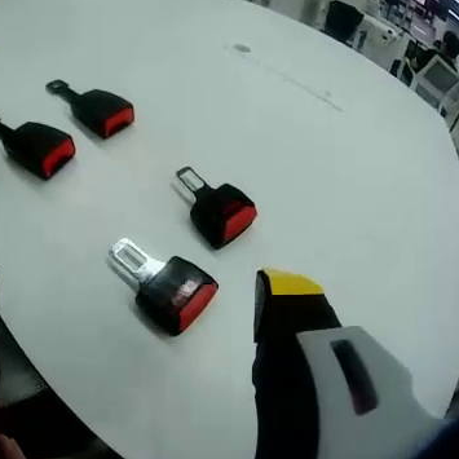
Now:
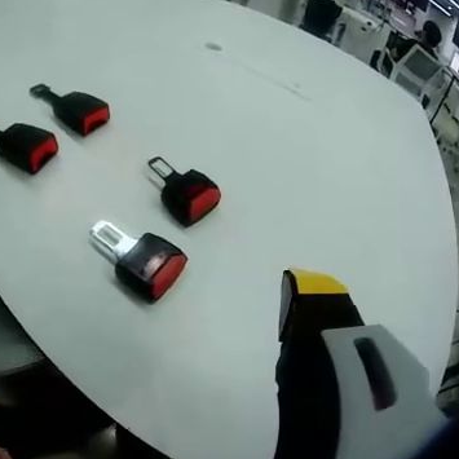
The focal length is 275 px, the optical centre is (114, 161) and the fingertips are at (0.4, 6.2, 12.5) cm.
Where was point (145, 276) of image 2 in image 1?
[172, 308]
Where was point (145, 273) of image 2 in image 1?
[172, 305]
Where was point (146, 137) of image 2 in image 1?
[172, 142]
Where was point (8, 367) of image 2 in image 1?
[10, 396]
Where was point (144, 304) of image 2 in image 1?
[166, 336]
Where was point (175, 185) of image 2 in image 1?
[207, 201]
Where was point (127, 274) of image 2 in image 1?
[150, 305]
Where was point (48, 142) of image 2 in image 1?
[65, 145]
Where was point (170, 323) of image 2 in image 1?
[194, 356]
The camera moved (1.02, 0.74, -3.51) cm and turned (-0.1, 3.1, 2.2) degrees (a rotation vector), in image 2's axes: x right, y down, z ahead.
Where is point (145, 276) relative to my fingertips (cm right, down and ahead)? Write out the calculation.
Match in image 1: (172, 308)
Lens distortion: too large to triangulate
Depth by eye ~ 20.9 cm
Right of the camera ~ 2.5 cm
Down from the camera ~ 9.4 cm
From the fingertips = (right, down, depth) - fingertips = (2.5, 9.4, 20.9) - (0.4, 6.2, 12.5) = (2.1, 3.2, 8.4) cm
Between the fingers? no
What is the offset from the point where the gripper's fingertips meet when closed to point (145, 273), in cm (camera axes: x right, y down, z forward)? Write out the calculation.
Match in image 1: (172, 305)
Lens distortion: too large to triangulate
Depth by eye ~ 21.1 cm
Right of the camera ~ 2.5 cm
Down from the camera ~ 9.2 cm
From the fingertips = (right, down, depth) - fingertips = (2.5, 9.2, 21.1) - (0.4, 6.2, 12.5) = (2.1, 3.0, 8.6) cm
Between the fingers? no
